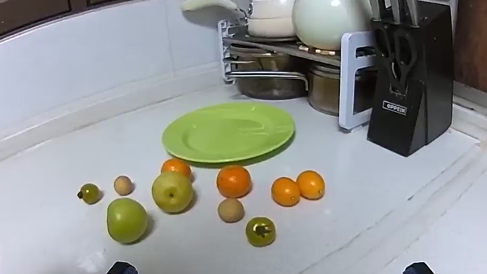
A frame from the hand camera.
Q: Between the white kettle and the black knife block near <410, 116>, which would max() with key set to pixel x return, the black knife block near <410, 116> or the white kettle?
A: The black knife block.
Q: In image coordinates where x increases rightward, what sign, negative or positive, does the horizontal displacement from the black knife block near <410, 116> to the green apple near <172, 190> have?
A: Negative.
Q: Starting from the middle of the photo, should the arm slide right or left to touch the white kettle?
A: Right.
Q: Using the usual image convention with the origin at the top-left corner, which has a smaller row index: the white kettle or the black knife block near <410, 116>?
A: The white kettle.
